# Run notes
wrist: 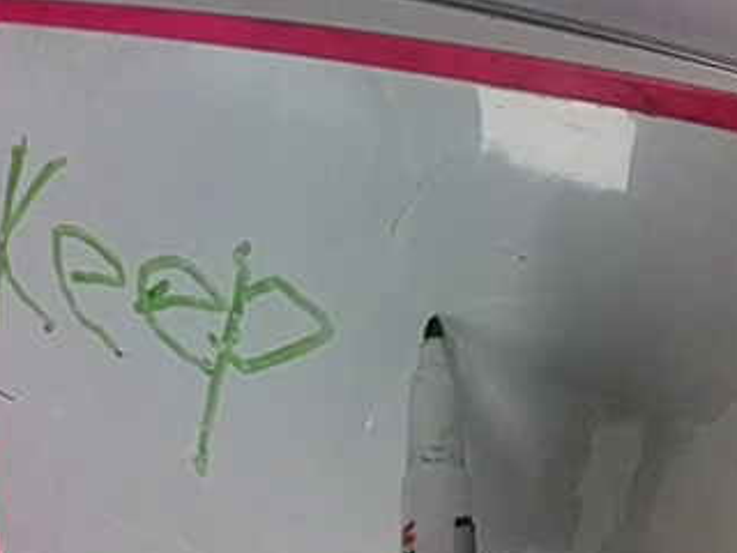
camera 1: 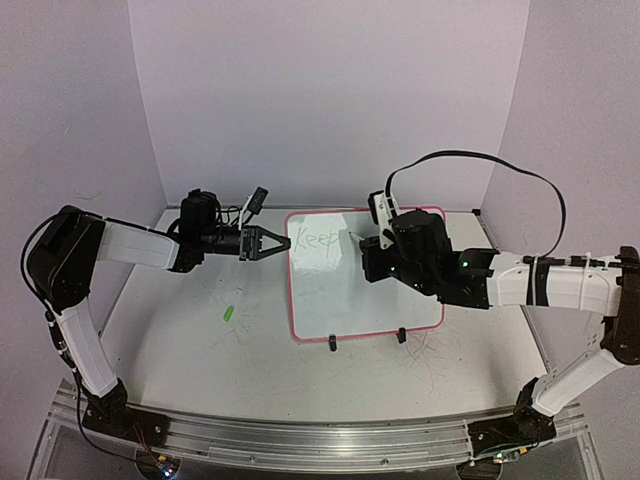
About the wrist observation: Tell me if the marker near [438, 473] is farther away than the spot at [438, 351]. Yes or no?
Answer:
No.
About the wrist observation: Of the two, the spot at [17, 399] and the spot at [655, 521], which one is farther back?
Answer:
The spot at [17, 399].
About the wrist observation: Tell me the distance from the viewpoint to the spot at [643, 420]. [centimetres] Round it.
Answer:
About 14cm.
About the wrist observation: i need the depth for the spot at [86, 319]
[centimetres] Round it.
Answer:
About 17cm.
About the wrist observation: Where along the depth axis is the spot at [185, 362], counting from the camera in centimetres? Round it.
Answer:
About 17cm.
